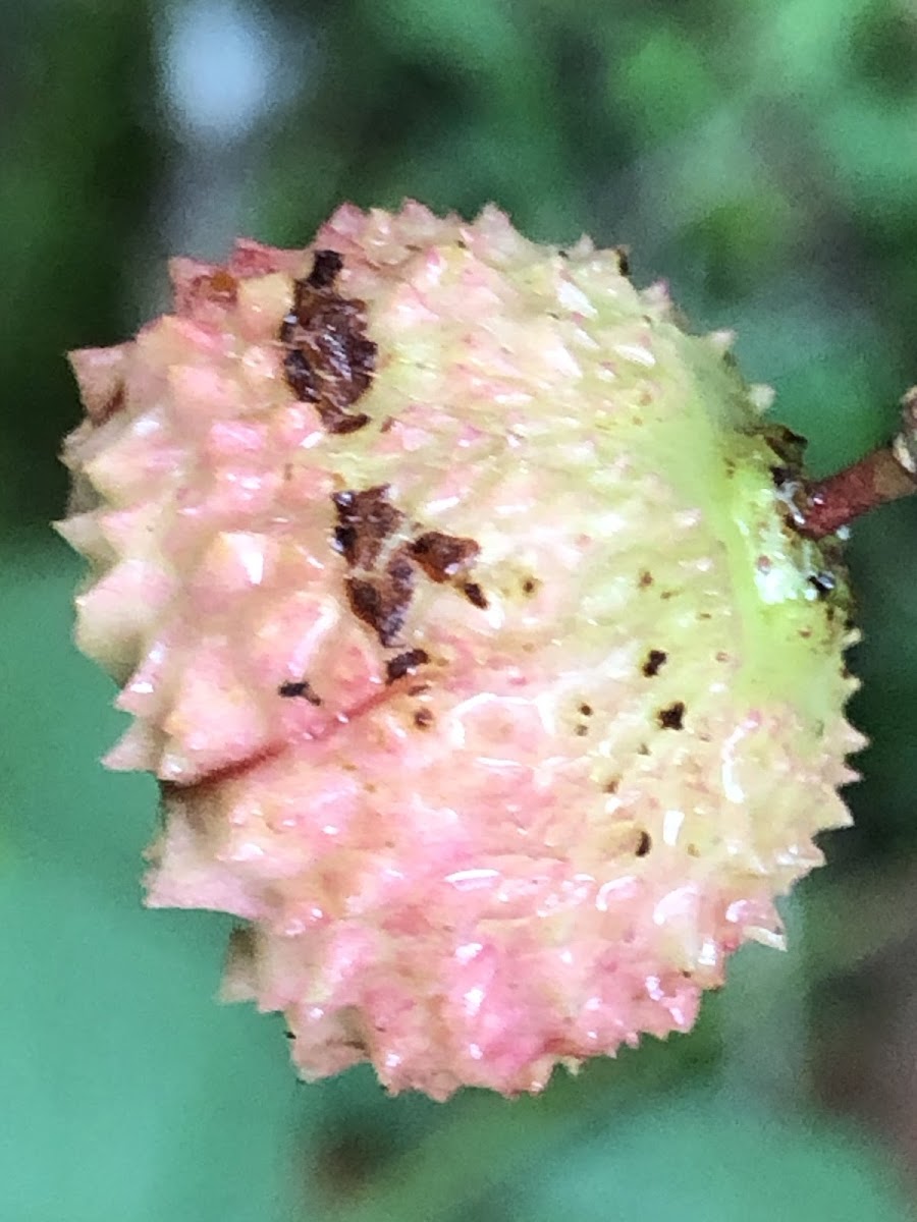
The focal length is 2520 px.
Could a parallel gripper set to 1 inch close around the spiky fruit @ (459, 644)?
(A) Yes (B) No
(A) Yes
